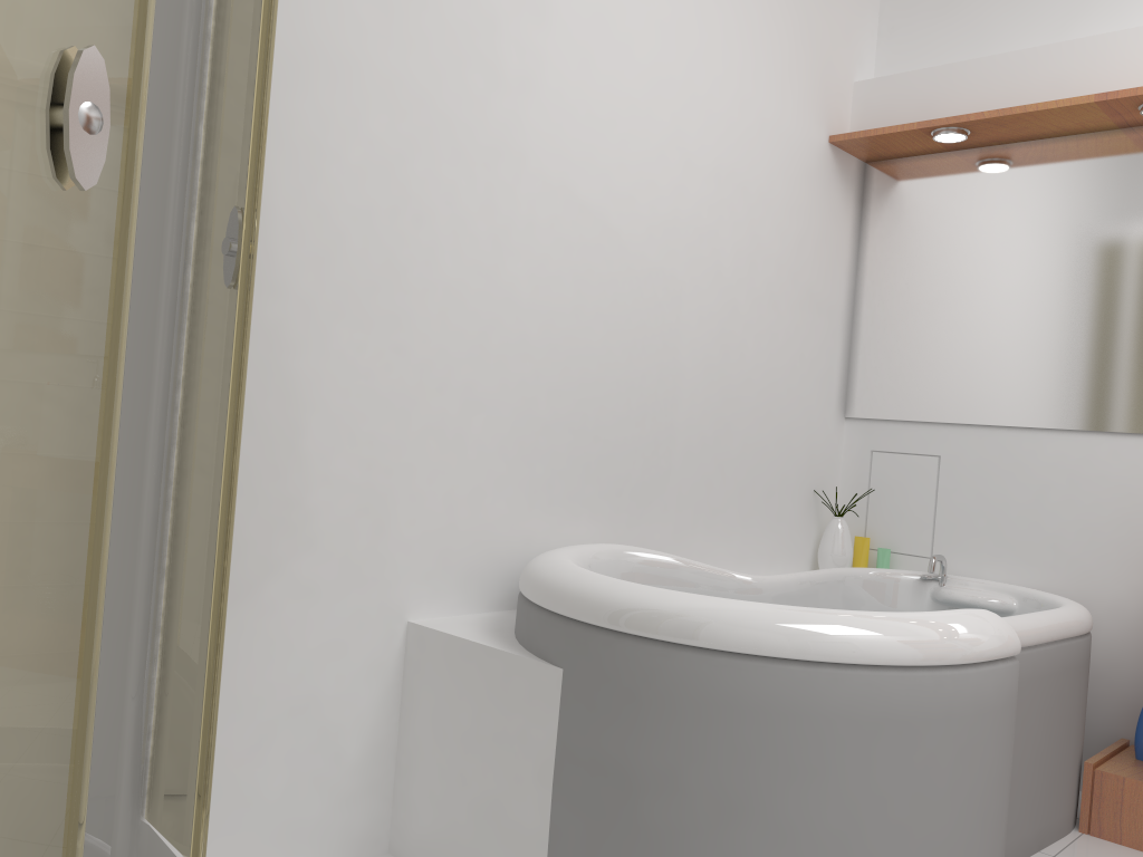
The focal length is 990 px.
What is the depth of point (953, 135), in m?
3.030
